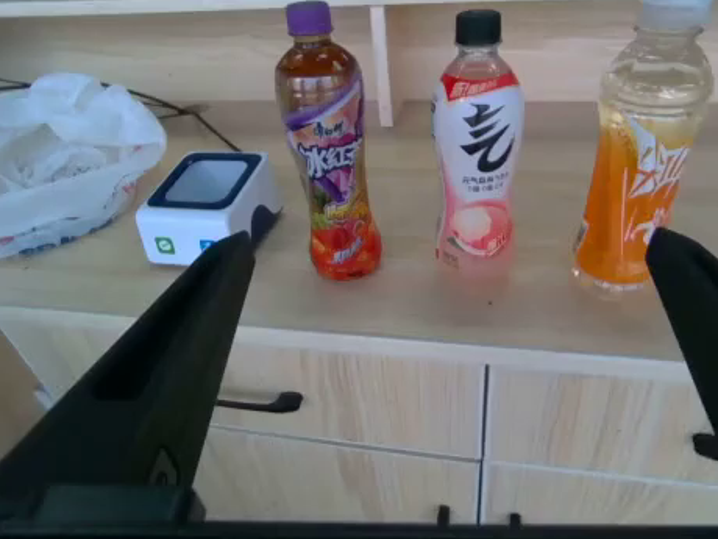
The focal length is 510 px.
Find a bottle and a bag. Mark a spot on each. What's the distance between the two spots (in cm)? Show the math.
Bottle: at (319, 78), depth ≈ 33.2 cm
Bag: at (38, 152), depth ≈ 66.2 cm
Difference in the image plane ≈ 43.3 cm
Depth difference = 66.2 − 33.2 = 33.0 cm
Distance = √(difference in the image plane² + depth difference²) = √(43.3² + 33.0²) = 54.4 cm
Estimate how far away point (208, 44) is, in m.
0.782
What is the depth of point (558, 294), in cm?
41.3
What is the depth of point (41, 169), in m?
0.648
